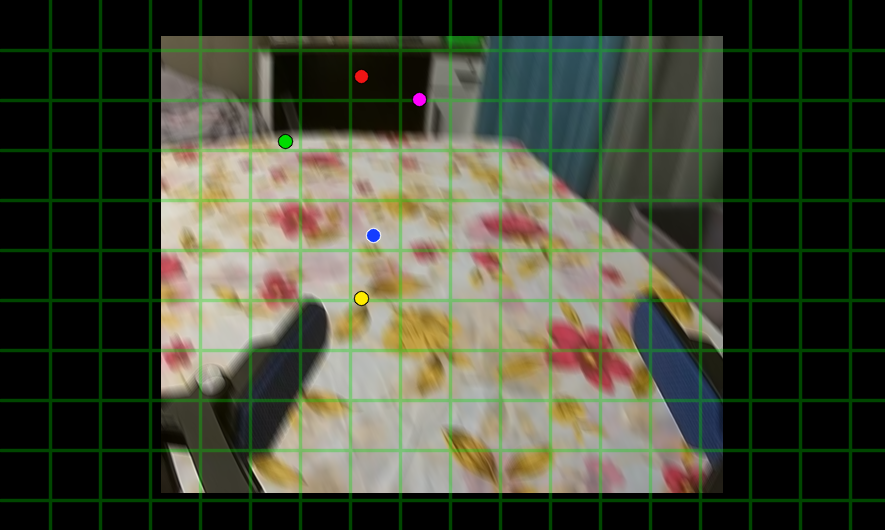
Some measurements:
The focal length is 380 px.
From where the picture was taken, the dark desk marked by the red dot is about 1489 millimeters away.
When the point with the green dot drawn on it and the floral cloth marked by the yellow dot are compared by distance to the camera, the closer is the floral cloth marked by the yellow dot.
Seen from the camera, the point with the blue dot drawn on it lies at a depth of 421 millimeters.
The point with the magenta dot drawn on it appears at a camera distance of 1480 millimeters.
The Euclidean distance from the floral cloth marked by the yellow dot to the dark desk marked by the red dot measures 1464 millimeters.
